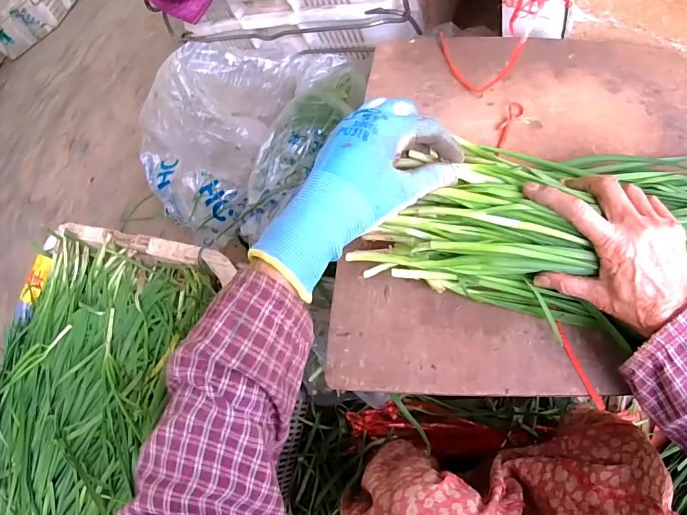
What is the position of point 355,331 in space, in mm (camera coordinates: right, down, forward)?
(10, 66, 398)

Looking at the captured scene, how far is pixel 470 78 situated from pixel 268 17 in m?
0.39

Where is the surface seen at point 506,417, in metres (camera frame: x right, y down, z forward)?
(0.248, 0.248, 0.626)

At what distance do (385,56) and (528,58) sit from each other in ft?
0.58

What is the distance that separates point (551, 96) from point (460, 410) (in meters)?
0.47

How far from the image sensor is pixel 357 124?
0.29m

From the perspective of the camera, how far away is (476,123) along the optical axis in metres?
0.45

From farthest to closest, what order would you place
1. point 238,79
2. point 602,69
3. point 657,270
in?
point 238,79 > point 602,69 > point 657,270

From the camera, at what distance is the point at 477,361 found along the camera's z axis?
35.4cm

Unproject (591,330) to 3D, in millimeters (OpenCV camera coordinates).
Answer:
(205, 59, 327)

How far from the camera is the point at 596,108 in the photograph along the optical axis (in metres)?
0.42

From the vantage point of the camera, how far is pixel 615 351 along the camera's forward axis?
0.31m

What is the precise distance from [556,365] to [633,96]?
1.074ft

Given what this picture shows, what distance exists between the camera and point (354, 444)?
2.192 feet

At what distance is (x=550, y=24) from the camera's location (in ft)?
1.65

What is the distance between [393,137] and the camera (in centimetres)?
28.4

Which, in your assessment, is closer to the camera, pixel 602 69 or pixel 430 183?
pixel 430 183

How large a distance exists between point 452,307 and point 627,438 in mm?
224

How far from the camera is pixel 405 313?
1.272 ft

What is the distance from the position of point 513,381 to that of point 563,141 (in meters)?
0.25

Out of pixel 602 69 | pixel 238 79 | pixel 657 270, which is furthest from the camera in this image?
pixel 238 79

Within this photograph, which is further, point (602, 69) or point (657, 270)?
point (602, 69)
